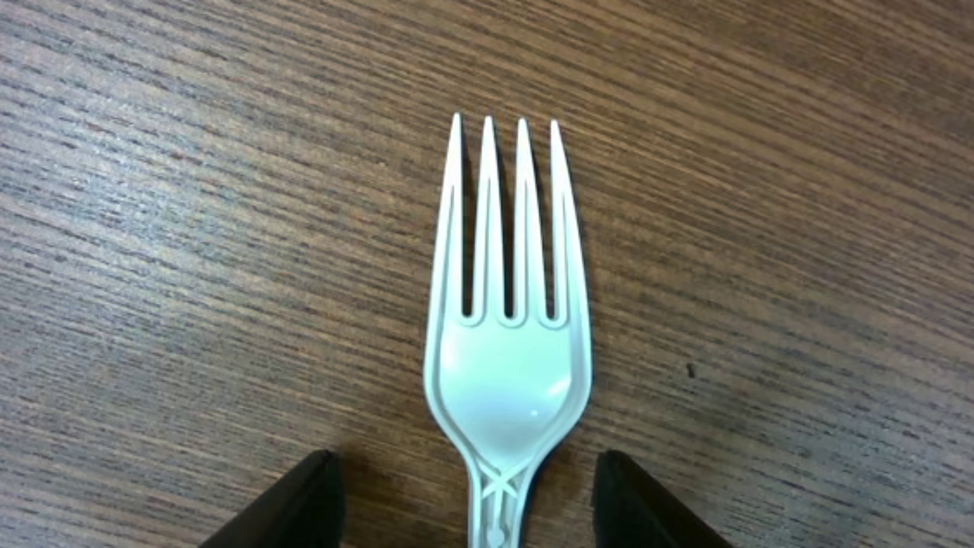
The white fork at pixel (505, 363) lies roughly 2 centimetres from the fingertips.
